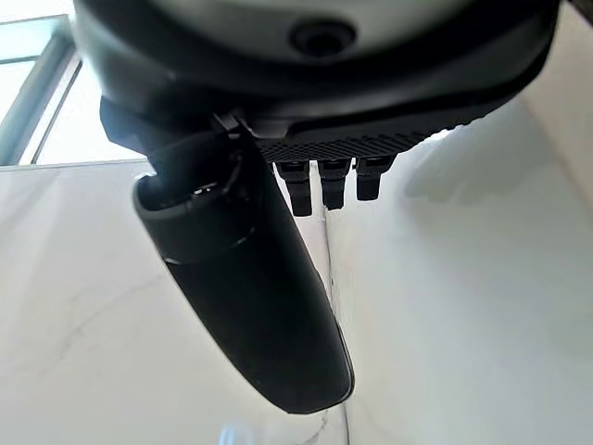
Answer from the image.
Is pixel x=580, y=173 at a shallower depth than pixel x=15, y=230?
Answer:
Yes
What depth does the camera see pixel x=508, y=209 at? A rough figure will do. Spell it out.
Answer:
Ten centimetres
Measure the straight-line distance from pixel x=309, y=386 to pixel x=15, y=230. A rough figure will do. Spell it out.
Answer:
Ninety-three centimetres
